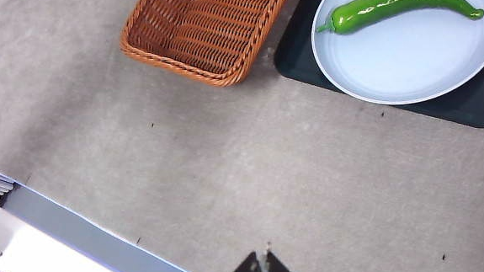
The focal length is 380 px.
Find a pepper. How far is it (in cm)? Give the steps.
Pixel: (397, 6)
Edges: (330, 15), (465, 0)
Apparent size = sqrt((465 - 330)^2 + (15 - 0)^2) = 136 px
Physical size: about 14.2 cm
Distance from the camera = focal length * physical size / apparent size = 380 * 14.2 / 136 = 39.7 cm
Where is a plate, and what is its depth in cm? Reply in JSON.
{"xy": [410, 63], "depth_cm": 42.2}
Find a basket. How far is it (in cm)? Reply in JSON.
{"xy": [199, 25], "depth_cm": 51.8}
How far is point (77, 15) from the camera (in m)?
0.618
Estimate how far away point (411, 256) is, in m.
0.376
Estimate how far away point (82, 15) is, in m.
0.615
